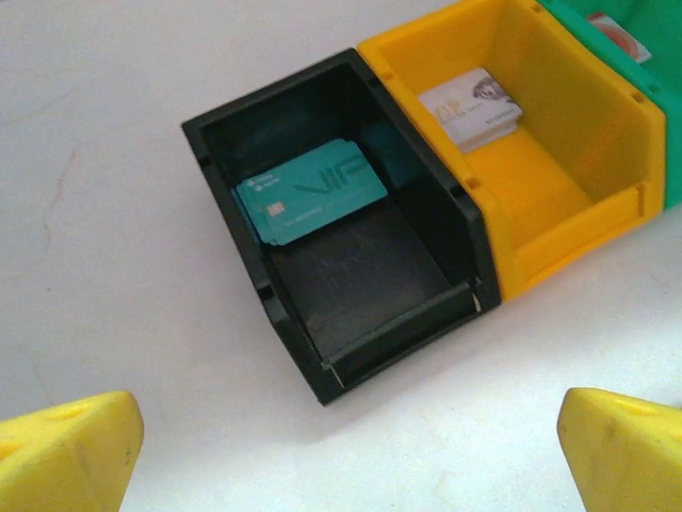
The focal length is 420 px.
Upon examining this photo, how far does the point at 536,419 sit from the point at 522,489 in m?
0.039

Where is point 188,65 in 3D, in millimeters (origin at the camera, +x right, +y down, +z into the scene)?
(-139, -171, 376)

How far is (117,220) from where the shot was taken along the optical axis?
318mm

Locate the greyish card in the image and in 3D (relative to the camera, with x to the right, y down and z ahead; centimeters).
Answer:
[470, 107], at (9.8, -11.2, 31.7)

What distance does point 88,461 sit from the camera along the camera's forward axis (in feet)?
0.254

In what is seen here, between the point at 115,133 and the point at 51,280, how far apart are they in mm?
131

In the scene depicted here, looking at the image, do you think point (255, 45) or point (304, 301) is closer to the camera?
point (304, 301)

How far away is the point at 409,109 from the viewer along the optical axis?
9.54 inches

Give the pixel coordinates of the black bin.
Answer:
(362, 277)

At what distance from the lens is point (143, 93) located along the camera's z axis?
14.43 inches

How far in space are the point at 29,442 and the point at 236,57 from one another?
1.223 feet

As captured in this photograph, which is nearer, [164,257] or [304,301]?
[304,301]

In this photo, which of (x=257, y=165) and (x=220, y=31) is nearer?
(x=257, y=165)

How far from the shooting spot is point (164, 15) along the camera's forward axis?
0.404m

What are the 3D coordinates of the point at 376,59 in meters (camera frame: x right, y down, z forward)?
(0.022, -0.122, 0.259)

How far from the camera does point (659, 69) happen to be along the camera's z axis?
32.5 cm

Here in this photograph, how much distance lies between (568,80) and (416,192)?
0.123 m

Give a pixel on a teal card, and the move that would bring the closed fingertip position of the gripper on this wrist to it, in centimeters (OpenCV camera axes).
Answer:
(309, 192), offset (-2.4, -8.0, 20.6)

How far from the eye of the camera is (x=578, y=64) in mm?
253

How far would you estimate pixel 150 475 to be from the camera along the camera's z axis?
0.815ft

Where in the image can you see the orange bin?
(597, 203)
